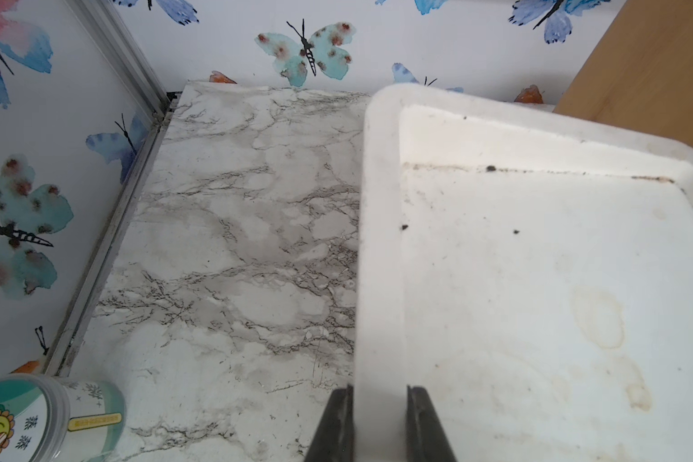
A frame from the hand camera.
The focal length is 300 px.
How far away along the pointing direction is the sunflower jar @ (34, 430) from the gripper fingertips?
7.5 cm along the approach axis.

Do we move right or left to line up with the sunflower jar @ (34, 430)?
From what I can see, left.

